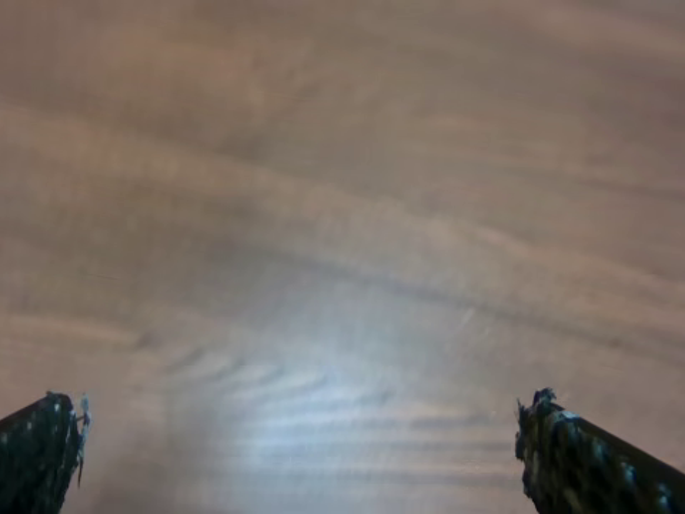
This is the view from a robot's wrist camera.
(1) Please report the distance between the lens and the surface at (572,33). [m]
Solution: approx. 0.592 m
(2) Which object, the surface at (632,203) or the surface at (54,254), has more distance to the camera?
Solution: the surface at (632,203)
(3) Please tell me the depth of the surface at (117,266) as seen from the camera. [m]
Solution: approx. 0.340 m
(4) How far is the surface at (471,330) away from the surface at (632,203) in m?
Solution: approx. 0.246 m
